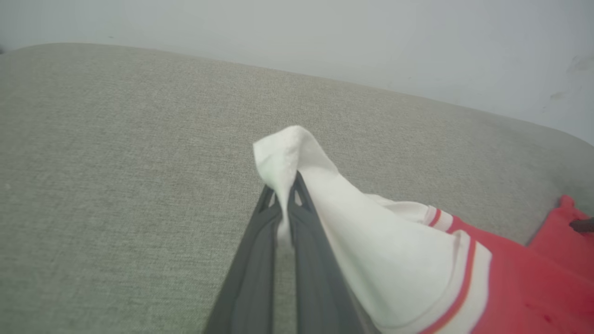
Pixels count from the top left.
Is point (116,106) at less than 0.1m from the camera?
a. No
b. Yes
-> a
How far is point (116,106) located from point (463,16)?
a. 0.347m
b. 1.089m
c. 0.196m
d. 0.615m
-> d
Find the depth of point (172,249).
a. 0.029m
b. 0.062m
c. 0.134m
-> c
